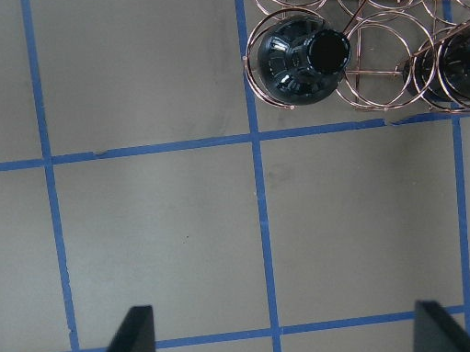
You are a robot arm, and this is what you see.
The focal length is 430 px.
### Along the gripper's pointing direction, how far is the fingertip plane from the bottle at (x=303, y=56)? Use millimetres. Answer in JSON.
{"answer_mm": 136}

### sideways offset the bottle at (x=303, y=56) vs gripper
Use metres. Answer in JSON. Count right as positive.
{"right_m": 0.024}

